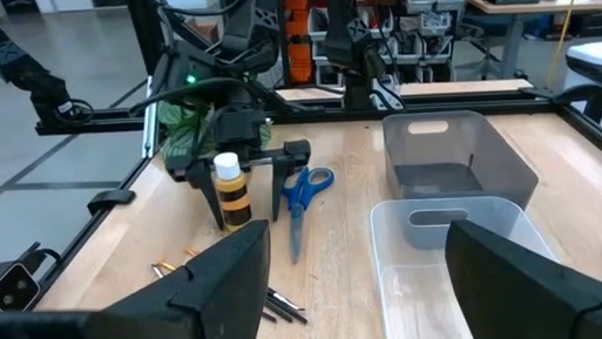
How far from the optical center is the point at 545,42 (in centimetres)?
356.1

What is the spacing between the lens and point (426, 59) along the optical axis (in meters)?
2.229

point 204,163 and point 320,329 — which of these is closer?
point 320,329

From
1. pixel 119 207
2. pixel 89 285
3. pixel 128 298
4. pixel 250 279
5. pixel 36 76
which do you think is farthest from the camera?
pixel 36 76

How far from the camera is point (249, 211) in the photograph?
466 mm

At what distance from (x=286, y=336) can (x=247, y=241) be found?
284 mm

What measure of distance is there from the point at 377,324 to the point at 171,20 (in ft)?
1.866

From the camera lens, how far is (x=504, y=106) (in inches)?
26.80

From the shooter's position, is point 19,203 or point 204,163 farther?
point 19,203

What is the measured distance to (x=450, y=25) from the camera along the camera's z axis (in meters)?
2.108

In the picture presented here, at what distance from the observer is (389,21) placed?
2.170 metres

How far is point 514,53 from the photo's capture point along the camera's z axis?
234.8 centimetres

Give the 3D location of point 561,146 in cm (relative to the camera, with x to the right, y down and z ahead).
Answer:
(41.6, -3.7, 57.7)

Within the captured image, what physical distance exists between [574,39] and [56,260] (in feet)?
14.379

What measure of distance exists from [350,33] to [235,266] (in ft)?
2.002

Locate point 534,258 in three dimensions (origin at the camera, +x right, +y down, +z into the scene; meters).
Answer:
(0.048, 0.018, 0.075)

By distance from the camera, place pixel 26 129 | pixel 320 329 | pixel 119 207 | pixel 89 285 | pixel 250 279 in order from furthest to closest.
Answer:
pixel 26 129
pixel 119 207
pixel 89 285
pixel 320 329
pixel 250 279

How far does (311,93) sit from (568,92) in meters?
0.489

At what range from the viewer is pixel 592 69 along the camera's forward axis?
166.3 cm

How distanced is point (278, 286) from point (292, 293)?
0.062 ft

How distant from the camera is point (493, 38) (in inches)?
112.51

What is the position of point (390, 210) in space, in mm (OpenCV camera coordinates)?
(88, 40, 369)
